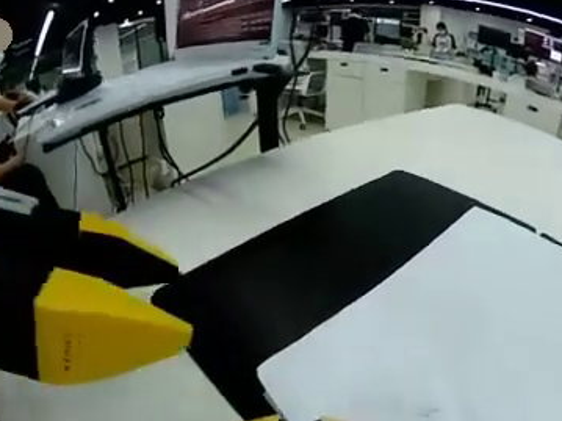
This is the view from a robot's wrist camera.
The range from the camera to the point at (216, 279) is 23.1 cm.
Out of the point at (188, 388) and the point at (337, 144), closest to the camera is the point at (188, 388).
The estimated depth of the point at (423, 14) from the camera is 479.3 cm.
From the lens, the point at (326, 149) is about 46.3 cm away.
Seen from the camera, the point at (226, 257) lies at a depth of 25.4 cm.
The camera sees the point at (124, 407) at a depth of 14.2 cm.
